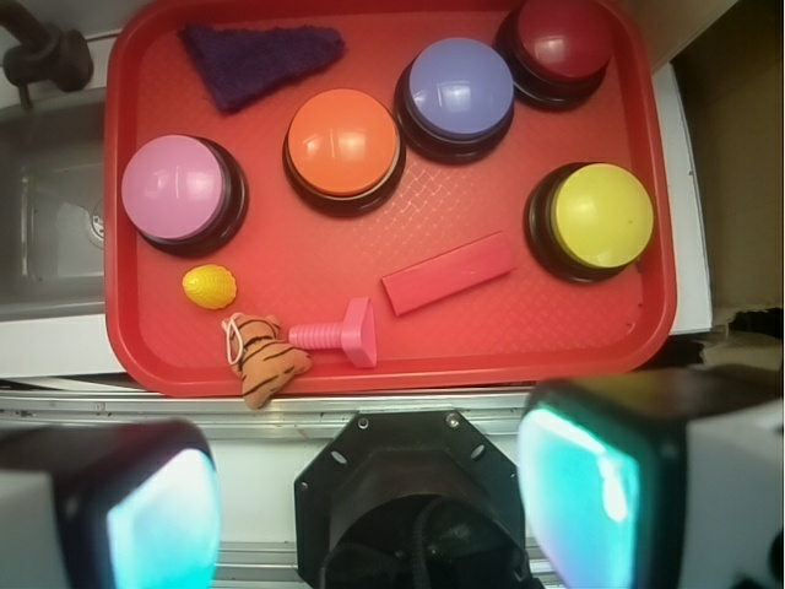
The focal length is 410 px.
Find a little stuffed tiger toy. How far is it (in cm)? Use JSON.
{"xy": [265, 357], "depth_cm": 26.2}
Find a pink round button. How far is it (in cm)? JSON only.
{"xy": [176, 188], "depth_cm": 26.7}
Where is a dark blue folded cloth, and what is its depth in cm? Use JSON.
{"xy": [260, 58], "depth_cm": 29.3}
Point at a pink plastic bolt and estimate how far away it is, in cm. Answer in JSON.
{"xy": [342, 330], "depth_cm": 25.4}
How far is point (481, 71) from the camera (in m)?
0.270
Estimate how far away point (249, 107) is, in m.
0.301
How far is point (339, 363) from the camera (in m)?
0.287
